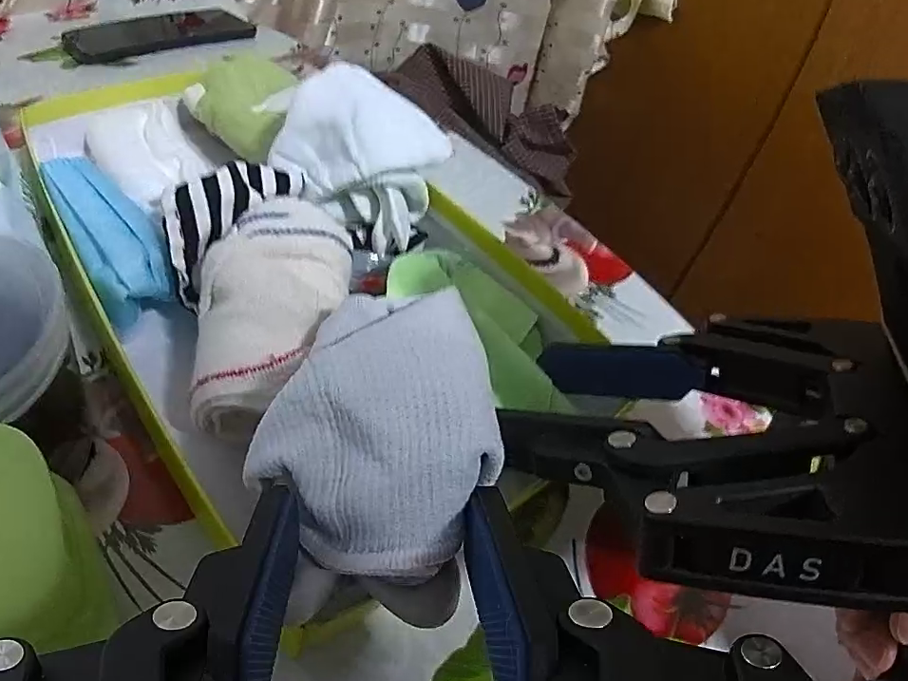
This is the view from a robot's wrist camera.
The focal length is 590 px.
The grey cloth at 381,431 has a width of 5.2 centimetres.
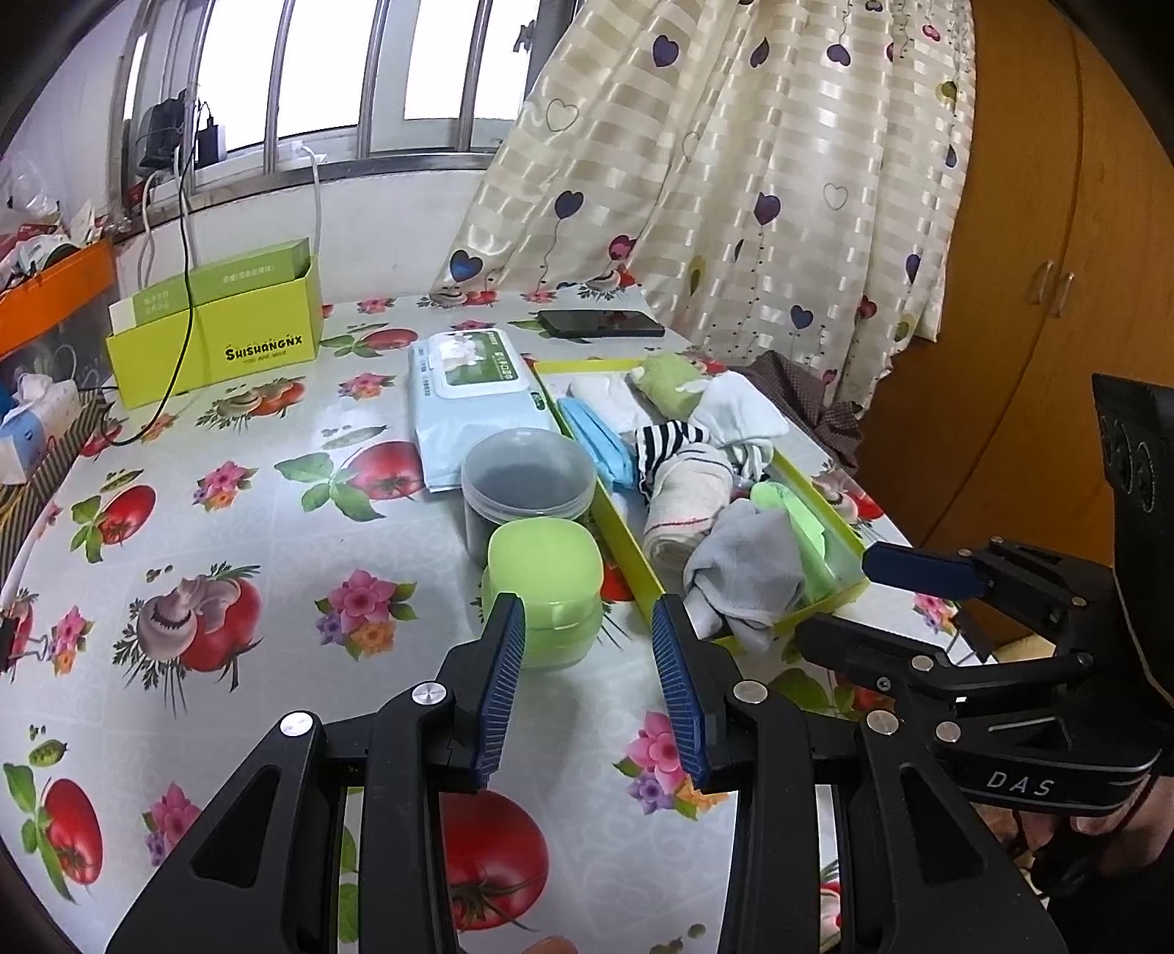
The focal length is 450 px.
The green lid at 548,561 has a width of 4.7 centimetres.
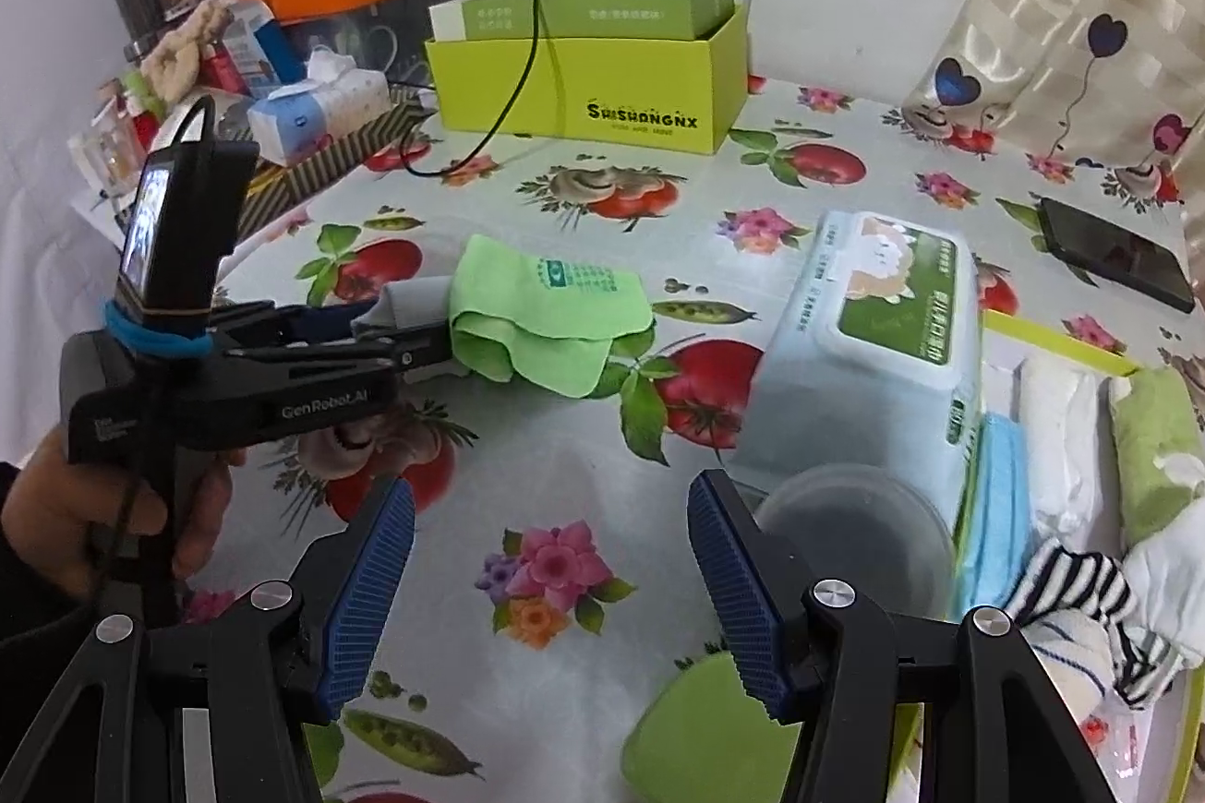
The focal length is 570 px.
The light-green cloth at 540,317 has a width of 8.9 centimetres.
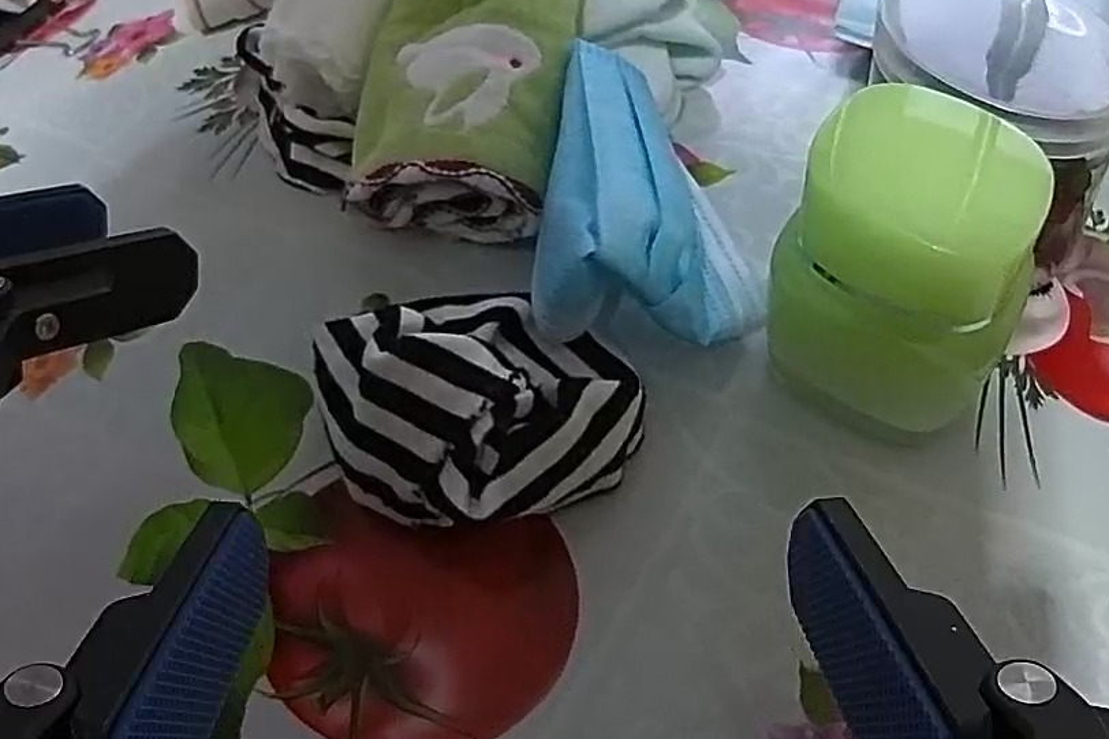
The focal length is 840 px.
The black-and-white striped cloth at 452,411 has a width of 6.6 centimetres.
